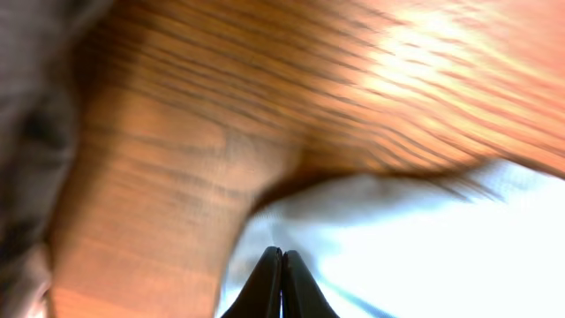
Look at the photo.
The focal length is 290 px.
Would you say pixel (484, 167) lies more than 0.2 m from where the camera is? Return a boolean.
False
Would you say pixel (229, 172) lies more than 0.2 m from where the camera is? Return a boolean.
False
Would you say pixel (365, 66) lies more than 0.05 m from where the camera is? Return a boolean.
True
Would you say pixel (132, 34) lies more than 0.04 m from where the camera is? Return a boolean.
True
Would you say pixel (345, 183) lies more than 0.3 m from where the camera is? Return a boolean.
False
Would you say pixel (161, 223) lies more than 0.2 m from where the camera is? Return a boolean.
False
